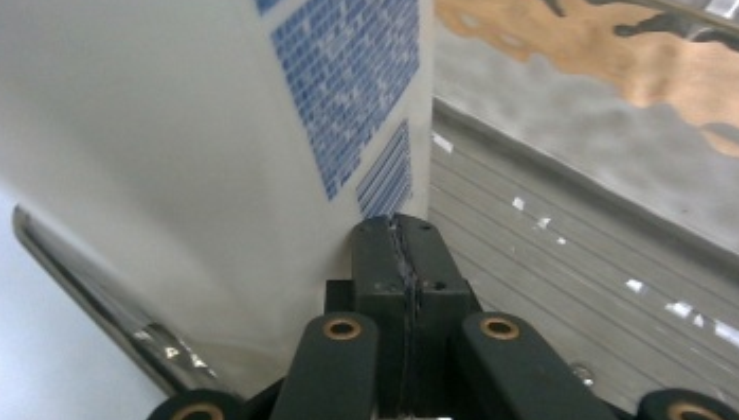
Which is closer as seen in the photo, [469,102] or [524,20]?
[524,20]

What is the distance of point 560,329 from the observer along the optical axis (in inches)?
6.27

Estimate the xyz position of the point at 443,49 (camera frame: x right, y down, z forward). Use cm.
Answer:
(3.1, -6.6, 19.5)

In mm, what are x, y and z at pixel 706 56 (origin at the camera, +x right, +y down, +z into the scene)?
(94, -43, 133)

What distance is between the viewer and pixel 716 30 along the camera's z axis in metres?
0.13

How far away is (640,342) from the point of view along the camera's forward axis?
156 millimetres

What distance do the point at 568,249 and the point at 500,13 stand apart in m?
0.09

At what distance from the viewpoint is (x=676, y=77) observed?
0.14 m

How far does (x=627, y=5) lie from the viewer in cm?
13.7

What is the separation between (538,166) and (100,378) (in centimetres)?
18.6

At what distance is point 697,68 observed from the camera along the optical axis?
13.7 cm

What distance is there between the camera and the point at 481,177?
0.630 ft

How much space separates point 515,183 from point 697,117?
0.207ft

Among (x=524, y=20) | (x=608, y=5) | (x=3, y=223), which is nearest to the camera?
(x=608, y=5)

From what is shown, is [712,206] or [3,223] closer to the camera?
[712,206]

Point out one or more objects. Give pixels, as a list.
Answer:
- white bottle (166, 132)

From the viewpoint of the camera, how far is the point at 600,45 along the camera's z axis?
5.92 inches
